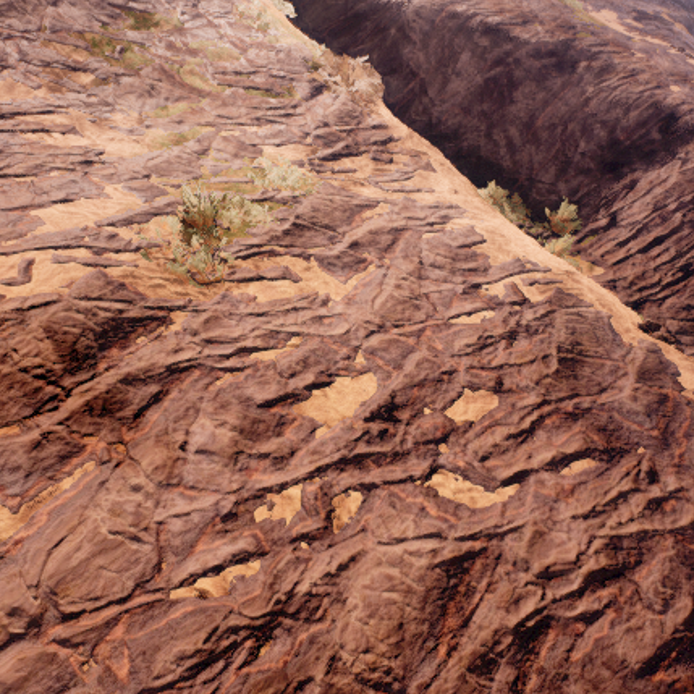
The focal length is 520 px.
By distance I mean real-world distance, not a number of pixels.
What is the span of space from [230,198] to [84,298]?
7.29 ft

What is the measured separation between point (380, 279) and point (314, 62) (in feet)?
17.3

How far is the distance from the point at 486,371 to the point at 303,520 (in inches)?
88.7

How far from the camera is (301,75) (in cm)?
835

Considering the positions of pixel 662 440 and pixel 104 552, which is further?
pixel 662 440

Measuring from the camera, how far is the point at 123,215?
16.2ft

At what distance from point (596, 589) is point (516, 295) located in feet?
10.1

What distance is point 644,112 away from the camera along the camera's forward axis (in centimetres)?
1018

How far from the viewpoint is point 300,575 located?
329cm

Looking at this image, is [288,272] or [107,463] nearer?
[107,463]

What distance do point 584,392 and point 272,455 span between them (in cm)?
292

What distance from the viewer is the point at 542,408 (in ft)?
15.1

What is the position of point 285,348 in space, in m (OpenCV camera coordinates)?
(-0.54, 0.01, 4.44)

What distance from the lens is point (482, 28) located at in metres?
10.9

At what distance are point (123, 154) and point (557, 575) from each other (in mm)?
5814

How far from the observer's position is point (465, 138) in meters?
10.8

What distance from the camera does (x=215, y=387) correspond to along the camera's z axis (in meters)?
3.98

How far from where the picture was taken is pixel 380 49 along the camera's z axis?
1075cm

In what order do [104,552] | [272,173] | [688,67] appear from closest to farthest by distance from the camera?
[104,552], [272,173], [688,67]

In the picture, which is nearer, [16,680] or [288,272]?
[16,680]

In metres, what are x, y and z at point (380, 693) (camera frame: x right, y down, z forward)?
(0.19, 2.03, 3.04)

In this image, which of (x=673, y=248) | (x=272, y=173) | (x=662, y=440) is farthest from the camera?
(x=673, y=248)

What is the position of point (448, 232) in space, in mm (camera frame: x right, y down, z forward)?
(1249, -1422, 6482)
